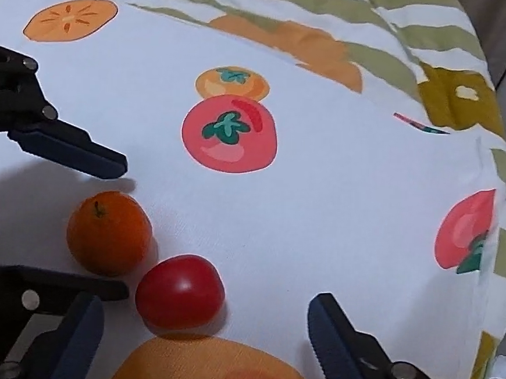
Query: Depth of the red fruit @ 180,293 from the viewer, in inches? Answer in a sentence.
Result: The red fruit @ 180,293 is at a depth of 5.2 in.
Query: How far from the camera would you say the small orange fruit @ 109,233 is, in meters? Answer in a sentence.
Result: From the viewpoint of this photo, the small orange fruit @ 109,233 is 0.138 m away.
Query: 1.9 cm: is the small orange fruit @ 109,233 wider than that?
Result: yes
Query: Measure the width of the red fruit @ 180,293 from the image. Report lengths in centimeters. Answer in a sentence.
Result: A gripper closing on the red fruit @ 180,293 needs an opening of about 3.5 cm.
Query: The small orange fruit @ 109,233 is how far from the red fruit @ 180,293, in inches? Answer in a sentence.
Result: The distance from the red fruit @ 180,293 to the small orange fruit @ 109,233 is 1.4 in.
